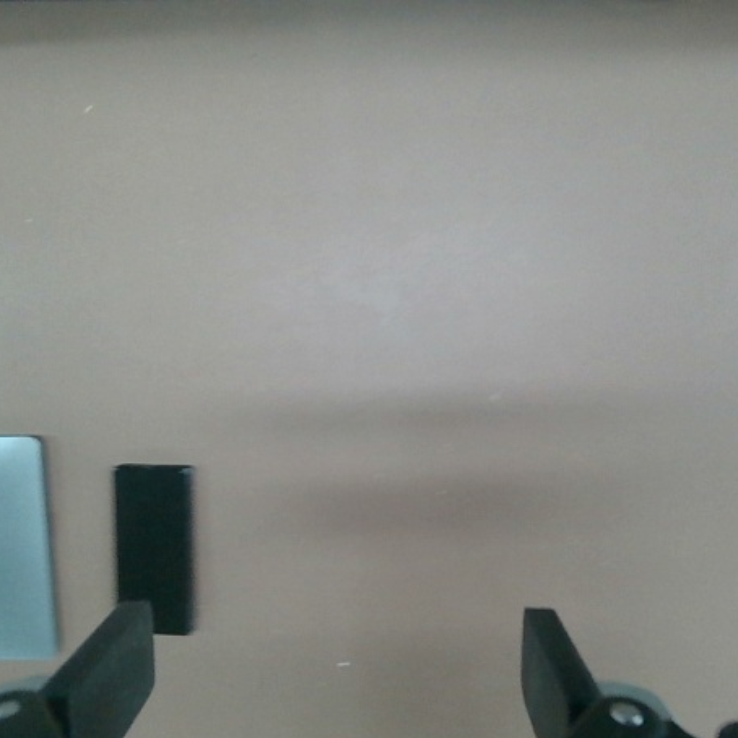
Give me the depth of the slim black phone located at [151, 494]. Report lengths in centimetres. -> 57
What would you say the width of the slim black phone located at [151, 494] is? Report lengths in centimetres. -> 7
How long is the slim black phone located at [151, 494], as best you can tell? Report lengths in centimetres. -> 16
